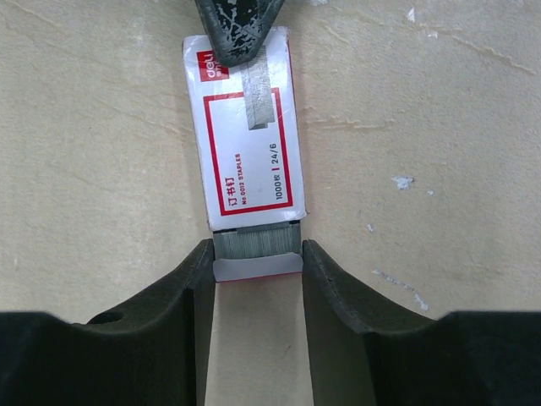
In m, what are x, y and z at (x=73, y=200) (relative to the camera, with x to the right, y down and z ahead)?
(-0.083, -0.001, 0.152)

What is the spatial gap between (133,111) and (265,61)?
5.8cm

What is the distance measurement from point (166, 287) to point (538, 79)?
0.520 ft

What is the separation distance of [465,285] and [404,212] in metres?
0.043

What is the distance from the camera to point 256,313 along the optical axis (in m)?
0.161

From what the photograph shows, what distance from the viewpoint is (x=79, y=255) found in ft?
0.513

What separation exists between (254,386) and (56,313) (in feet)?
0.314

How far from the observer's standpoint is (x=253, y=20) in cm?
11.2

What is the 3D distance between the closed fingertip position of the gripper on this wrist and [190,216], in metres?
0.032

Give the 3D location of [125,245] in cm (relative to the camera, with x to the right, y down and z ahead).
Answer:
(-6.2, 1.8, 15.6)

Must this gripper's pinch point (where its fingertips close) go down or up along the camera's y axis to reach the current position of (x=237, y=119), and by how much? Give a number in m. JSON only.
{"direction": "up", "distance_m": 0.047}

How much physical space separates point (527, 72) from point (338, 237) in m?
0.098

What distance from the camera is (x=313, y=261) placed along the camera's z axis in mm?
117

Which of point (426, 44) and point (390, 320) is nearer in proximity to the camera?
point (390, 320)

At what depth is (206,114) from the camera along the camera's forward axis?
13.0cm

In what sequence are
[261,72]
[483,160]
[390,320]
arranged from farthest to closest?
[483,160] > [261,72] > [390,320]

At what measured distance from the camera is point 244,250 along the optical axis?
0.466 feet

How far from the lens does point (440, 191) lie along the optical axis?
15.3 cm

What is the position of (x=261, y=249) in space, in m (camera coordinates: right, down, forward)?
(-0.004, 0.018, 0.143)

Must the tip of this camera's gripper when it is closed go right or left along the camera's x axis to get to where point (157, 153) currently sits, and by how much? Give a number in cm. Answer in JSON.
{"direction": "left", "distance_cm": 4.1}

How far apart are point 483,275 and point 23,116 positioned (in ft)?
0.671

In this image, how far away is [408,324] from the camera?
0.068 m

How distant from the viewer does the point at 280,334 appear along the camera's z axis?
6.41 inches

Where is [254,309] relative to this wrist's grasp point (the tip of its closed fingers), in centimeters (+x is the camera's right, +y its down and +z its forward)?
(-0.3, 2.9, 1.1)

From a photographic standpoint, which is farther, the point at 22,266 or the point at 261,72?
the point at 22,266

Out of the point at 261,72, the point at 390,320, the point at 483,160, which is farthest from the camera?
the point at 483,160
